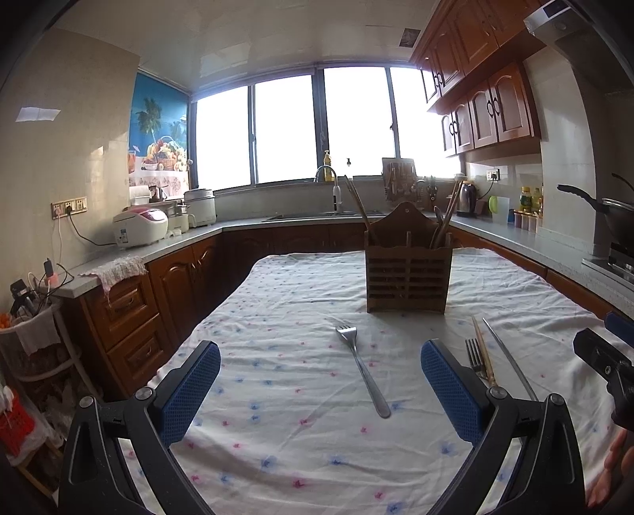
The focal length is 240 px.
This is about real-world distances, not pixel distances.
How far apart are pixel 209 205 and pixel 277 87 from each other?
52.53 inches

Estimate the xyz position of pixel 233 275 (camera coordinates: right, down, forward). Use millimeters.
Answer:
(-597, 27, 1599)

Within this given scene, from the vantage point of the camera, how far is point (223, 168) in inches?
83.04

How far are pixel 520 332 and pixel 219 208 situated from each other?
2337 mm

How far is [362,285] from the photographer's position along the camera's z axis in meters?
0.529

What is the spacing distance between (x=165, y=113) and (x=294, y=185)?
1.443 metres

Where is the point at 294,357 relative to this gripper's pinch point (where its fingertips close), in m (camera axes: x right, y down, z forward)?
(-0.035, 0.079, 0.177)

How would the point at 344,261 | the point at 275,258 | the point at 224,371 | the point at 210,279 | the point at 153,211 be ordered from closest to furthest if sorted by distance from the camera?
the point at 224,371 < the point at 344,261 < the point at 275,258 < the point at 153,211 < the point at 210,279

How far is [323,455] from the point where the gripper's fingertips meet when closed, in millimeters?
127

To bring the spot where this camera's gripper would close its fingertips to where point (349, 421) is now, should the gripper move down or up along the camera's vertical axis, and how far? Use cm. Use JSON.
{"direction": "down", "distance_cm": 10.9}

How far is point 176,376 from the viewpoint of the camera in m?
0.073

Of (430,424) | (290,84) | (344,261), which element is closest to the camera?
(430,424)

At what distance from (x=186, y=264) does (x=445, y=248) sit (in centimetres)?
120.0

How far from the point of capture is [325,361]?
0.968 feet

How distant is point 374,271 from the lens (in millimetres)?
395

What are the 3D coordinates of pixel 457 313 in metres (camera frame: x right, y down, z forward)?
(0.239, 0.074, 0.375)

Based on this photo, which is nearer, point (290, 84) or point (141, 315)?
point (141, 315)

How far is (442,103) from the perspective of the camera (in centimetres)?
137.8

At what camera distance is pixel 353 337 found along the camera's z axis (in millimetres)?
330

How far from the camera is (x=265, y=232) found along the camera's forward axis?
1.488m

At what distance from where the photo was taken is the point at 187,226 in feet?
4.834

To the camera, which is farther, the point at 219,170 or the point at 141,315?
the point at 219,170

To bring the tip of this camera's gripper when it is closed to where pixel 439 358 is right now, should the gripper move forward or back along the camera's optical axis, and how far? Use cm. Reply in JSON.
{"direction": "back", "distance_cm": 4.1}

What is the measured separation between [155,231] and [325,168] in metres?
1.340

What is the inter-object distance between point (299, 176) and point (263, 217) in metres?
0.539

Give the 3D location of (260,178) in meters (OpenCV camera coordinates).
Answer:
(-0.564, -0.870, 2.124)
